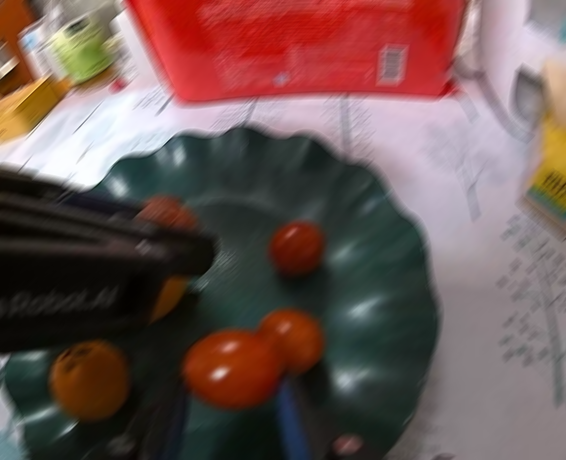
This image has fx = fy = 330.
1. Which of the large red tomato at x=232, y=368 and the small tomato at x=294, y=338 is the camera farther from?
The small tomato.
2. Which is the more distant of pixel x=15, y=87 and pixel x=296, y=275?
Pixel x=15, y=87.
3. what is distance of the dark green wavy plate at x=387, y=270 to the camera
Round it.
~16 cm.
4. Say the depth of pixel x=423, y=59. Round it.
~25 cm.
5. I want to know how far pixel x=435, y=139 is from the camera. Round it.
~25 cm.
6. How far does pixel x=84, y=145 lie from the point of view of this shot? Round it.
~30 cm.
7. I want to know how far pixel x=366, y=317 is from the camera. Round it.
~15 cm.
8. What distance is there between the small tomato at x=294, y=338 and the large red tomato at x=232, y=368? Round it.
~4 cm.
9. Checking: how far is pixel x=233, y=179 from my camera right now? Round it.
~22 cm.
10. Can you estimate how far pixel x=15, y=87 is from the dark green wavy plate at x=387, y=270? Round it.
~166 cm.
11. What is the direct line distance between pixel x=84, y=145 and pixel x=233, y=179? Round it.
~20 cm.
